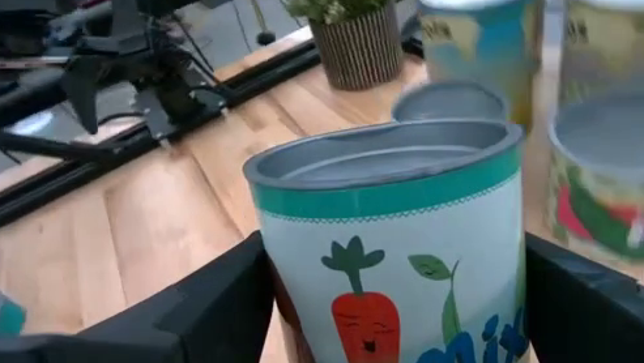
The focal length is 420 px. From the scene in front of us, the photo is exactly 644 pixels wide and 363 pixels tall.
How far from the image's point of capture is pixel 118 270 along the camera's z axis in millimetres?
507

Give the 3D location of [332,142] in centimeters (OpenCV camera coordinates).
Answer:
(0.3, -1.0, 11.1)

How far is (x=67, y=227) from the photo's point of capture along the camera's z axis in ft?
1.98

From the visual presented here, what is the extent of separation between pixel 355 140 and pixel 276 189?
0.04 metres

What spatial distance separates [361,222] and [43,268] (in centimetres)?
60.3

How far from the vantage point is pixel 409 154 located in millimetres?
107

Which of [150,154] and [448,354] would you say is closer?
[448,354]

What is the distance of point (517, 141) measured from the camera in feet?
0.25

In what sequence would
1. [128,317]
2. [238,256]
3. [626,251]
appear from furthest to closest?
[626,251] > [238,256] > [128,317]

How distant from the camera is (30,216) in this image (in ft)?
2.14

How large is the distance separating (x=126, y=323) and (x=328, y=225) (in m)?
0.03

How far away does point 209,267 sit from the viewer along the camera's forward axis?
85 mm

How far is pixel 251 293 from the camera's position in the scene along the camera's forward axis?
3.43 inches

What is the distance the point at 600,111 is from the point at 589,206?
0.05m

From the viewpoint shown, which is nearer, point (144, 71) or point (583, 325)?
point (583, 325)

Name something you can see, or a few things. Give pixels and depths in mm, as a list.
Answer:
- carrot label (391,261): 71 mm

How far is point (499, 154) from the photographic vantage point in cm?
7.2

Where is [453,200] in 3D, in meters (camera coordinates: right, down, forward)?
(0.022, 0.003, 0.069)
